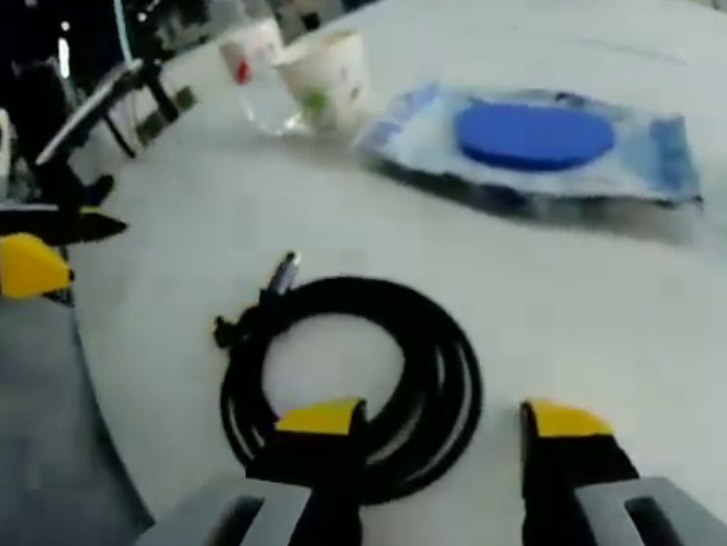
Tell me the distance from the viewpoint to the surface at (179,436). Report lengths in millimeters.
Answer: 157 mm or so.
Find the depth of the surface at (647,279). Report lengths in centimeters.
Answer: Its depth is about 12.3 cm.
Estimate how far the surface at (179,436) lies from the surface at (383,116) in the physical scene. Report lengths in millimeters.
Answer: Roughly 242 mm.
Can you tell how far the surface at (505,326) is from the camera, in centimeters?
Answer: Its depth is about 13.9 cm.
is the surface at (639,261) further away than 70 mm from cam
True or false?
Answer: true
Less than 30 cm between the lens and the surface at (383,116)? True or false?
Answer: true
